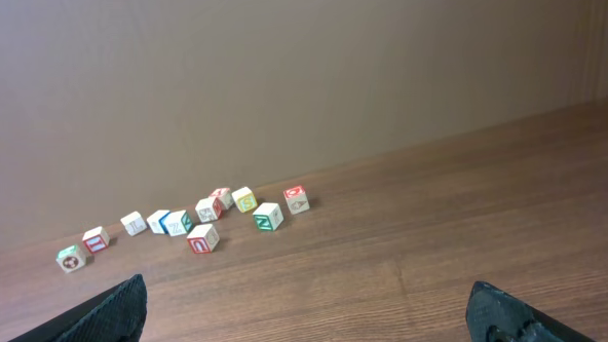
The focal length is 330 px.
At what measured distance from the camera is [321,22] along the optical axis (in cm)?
53.3

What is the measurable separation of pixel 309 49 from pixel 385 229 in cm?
31.8

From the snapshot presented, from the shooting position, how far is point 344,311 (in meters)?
0.318

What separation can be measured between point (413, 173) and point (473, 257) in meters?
0.204

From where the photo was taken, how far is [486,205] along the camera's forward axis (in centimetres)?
39.9

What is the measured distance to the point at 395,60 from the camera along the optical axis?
0.557 meters

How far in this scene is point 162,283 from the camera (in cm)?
43.8

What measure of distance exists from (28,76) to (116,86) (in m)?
0.144

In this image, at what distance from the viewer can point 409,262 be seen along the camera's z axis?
1.157 ft

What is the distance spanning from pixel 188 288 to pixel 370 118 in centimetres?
40.0

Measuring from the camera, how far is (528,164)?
453mm

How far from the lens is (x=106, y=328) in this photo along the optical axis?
0.250ft

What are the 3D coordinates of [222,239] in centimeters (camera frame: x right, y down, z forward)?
(-12.2, 10.3, 49.8)

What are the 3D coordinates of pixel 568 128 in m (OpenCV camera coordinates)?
(0.412, -0.066, 0.511)

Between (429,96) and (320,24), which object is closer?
(320,24)

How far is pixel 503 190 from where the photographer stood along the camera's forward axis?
0.416 m

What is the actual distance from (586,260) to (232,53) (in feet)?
1.733

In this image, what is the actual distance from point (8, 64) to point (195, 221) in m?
0.399

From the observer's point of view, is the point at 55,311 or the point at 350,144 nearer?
the point at 55,311

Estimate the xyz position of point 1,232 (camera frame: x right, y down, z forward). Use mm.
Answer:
(-619, 126, 680)

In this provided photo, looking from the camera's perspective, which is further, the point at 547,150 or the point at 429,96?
the point at 429,96
